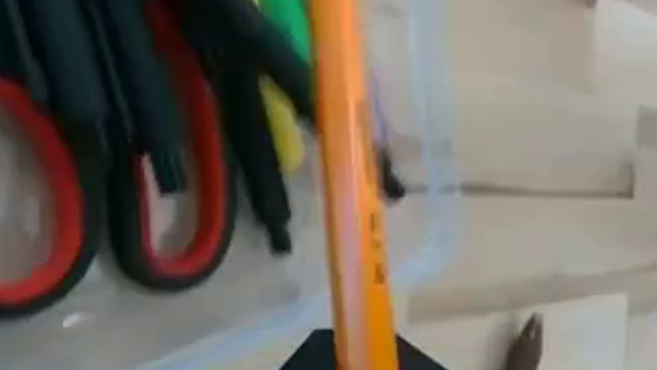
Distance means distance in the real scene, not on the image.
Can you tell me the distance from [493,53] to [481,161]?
0.128 ft

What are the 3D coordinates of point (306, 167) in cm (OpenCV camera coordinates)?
(-0.7, -0.5, 18.9)

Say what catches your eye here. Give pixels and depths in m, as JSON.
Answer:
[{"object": "orange pencil", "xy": [340, 114], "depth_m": 0.085}]

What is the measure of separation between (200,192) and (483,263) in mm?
126

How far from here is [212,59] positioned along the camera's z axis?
15.2 cm

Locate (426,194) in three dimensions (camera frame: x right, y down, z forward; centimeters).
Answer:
(3.2, 0.3, 22.3)

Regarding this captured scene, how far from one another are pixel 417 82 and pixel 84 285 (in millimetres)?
125

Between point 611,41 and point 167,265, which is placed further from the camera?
point 611,41

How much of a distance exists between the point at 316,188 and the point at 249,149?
0.036 m

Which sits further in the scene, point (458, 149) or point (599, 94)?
point (599, 94)

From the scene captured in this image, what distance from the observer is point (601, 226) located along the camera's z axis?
0.301 m

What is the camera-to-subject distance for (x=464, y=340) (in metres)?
0.240

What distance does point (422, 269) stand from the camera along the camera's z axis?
0.223 metres

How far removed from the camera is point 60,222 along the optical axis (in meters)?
0.139

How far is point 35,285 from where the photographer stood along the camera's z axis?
13.2 centimetres

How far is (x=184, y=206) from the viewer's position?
159mm

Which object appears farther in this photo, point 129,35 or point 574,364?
point 574,364

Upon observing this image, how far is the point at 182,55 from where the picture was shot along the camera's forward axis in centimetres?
15.0
